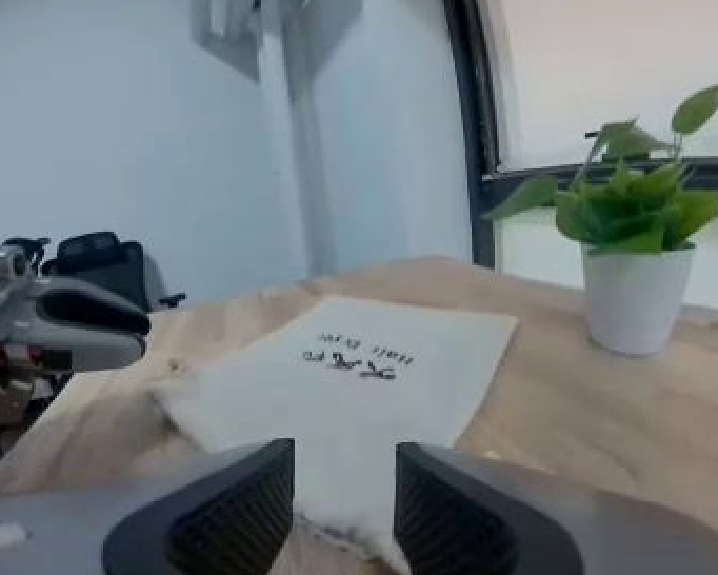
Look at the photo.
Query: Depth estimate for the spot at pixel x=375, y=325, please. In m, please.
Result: 0.372 m
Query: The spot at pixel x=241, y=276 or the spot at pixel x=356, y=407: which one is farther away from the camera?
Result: the spot at pixel x=241, y=276
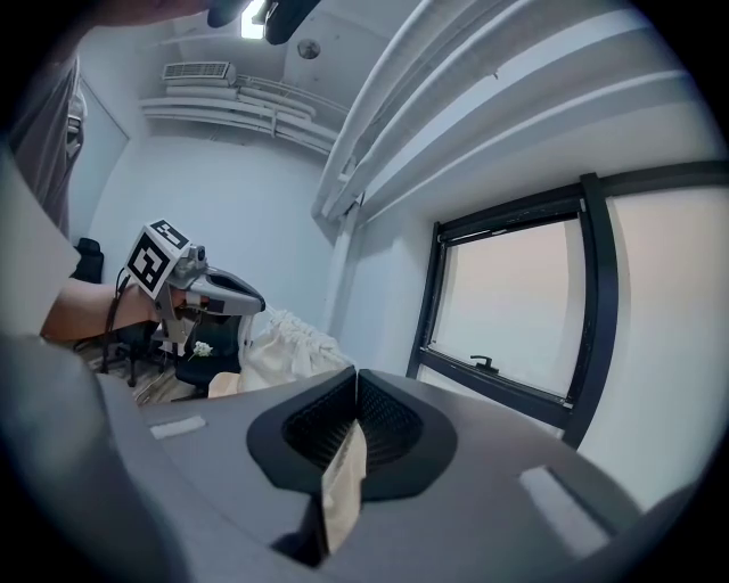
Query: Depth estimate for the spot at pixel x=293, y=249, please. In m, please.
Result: 1.722 m
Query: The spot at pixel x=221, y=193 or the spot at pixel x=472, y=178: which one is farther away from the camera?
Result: the spot at pixel x=221, y=193
